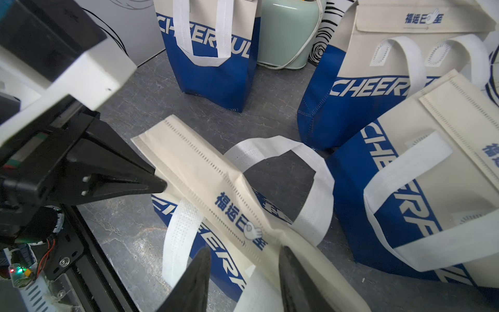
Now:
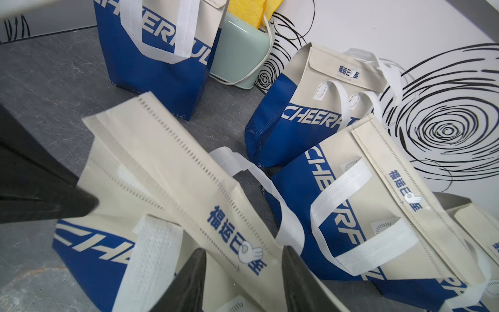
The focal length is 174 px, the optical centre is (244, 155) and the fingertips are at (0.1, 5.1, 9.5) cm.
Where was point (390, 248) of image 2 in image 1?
[476, 245]
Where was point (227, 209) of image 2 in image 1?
[232, 195]
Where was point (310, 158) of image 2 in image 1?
[367, 136]
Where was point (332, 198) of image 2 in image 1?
[387, 182]
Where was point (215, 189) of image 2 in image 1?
[220, 179]
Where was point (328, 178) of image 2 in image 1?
[389, 159]
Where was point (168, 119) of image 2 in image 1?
[184, 131]
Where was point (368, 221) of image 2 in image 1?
[448, 211]
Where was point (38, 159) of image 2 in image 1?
[134, 160]
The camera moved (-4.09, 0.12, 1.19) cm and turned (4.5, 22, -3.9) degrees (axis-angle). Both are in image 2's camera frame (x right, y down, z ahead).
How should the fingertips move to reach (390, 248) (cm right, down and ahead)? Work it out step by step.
Same point in image 1: (476, 245)
Lens distortion: small
With the camera's turn undone = (476, 245) rotated by (-4.5, -22, 3.9) degrees = (349, 242)
Parallax in x = 349 - 390 = -41 px
Pixels from centre = 349 - 244 = 105 px
Depth = (focal length * move right - pixels from centre * move ahead) / parallax = (174 * (-4.09) - 105 * 1.19) / (-41) = (-711.66 - 124.95) / (-41) = -836.61 / (-41) = 20.4 cm
Right of the camera ≈ 17.2 cm
Down from the camera ≈ 10.2 cm
Offset = (right, down, depth) - fingertips = (17.2, 10.2, 20.4) - (0.1, 5.1, 9.5) = (17.1, 5.1, 10.9) cm
Between the fingers? no
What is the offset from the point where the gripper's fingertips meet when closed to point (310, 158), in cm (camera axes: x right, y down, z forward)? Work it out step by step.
Same point in image 1: (367, 136)
Lens distortion: small
With the camera's turn undone = (367, 136) rotated by (-4.5, -22, 3.9) degrees = (285, 157)
Parallax in x = 285 - 310 = -25 px
Pixels from centre = 285 - 244 = 41 px
Depth = (focal length * move right - pixels from centre * move ahead) / parallax = (174 * (-4.09) - 41 * 1.19) / (-25) = (-711.66 - 48.79) / (-25) = -760.45 / (-25) = 30.4 cm
Right of the camera = (x - centre x) * depth / focal length = (310 - 244) * 30.4 / 174 = 11.5 cm
Down from the camera = (y - centre y) * depth / focal length = (158 - 155) * 30.4 / 174 = 0.5 cm
Offset = (right, down, depth) - fingertips = (11.5, 0.5, 30.4) - (0.1, 5.1, 9.5) = (11.4, -4.6, 20.9) cm
Between the fingers? no
